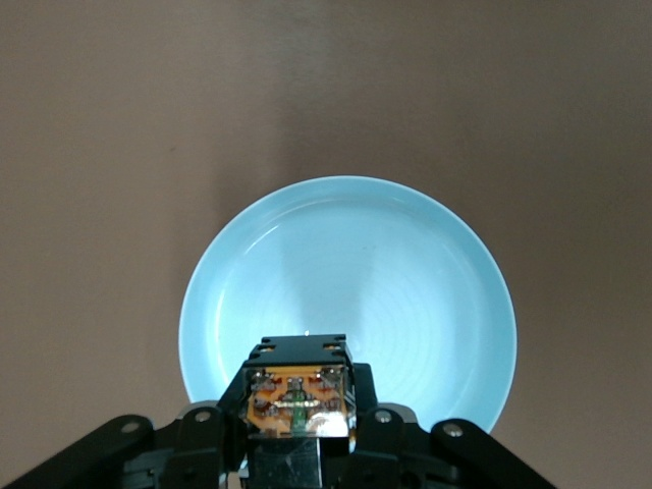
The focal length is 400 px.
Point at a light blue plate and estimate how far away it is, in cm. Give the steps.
Pixel: (359, 257)
Endpoints: (191, 278), (514, 317)
Span in the image = sqrt((514 - 191)^2 + (317 - 278)^2) = 325 px
True span ≈ 17.8 cm
Depth = focal length * true span / span in the image = 400 * 17.8 / 325 = 21.9 cm
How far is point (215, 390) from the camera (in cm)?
22.9
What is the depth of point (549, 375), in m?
0.234
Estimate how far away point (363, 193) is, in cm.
21.9
